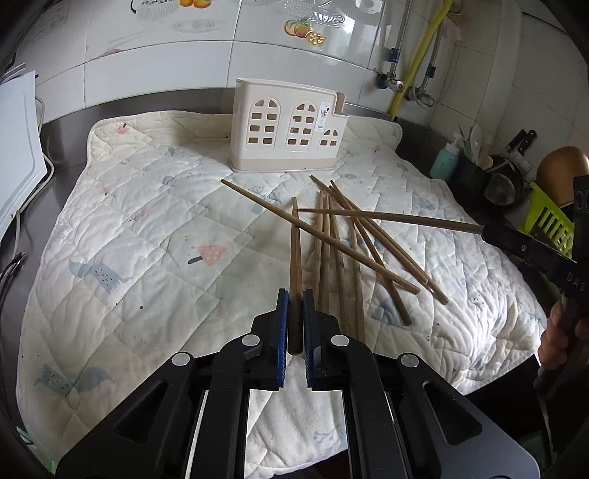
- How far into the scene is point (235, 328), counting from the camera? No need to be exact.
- 16 cm.
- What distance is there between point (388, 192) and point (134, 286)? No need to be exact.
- 41 cm.
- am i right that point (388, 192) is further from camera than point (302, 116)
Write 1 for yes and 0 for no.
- 1
